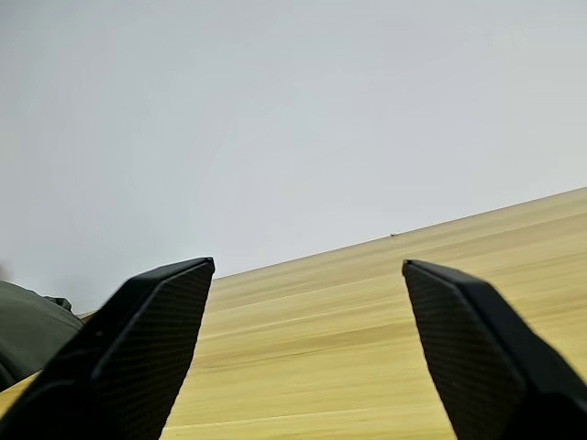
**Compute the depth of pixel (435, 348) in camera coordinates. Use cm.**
7.9 centimetres

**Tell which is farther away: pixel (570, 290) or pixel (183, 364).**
pixel (570, 290)

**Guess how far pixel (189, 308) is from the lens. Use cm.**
8.2 centimetres

